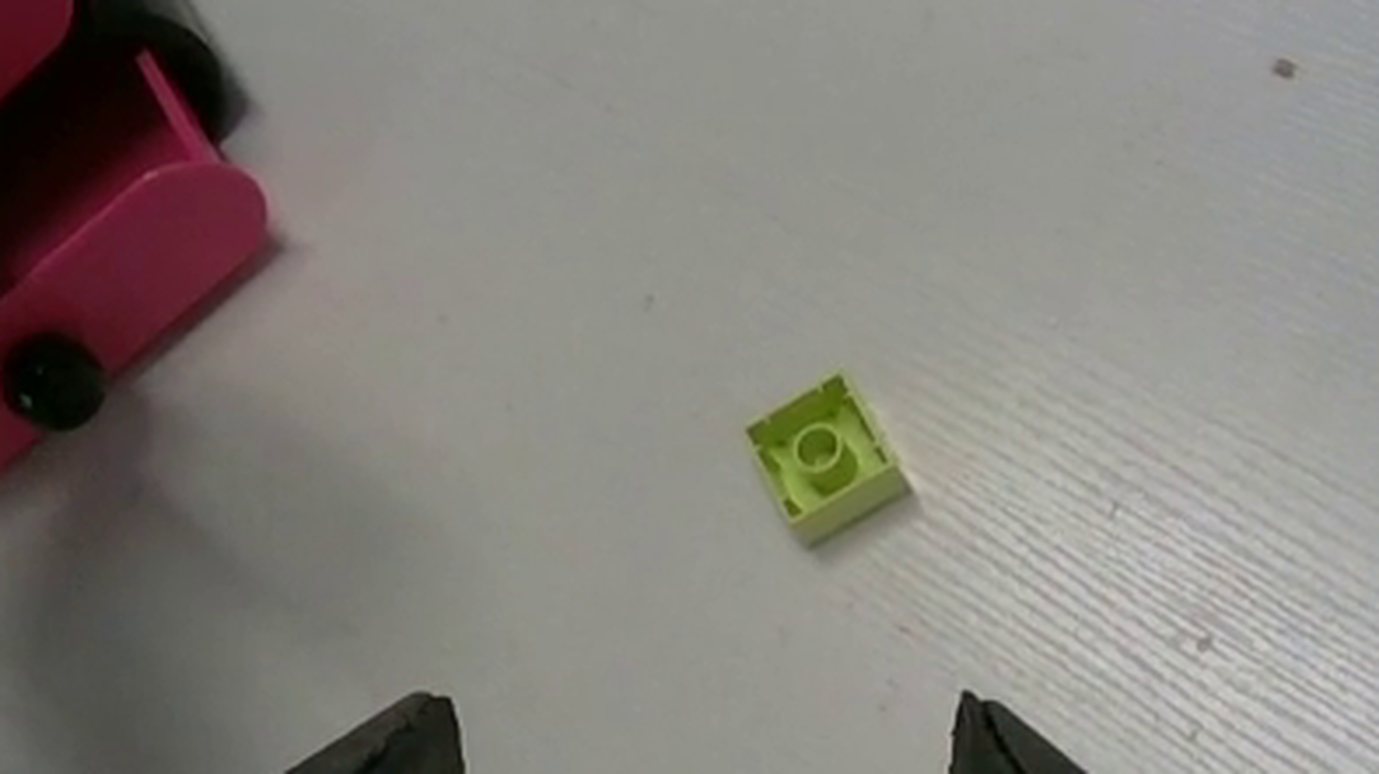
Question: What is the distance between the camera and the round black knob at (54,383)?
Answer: 425 mm

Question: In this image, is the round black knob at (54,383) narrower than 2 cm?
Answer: Nope

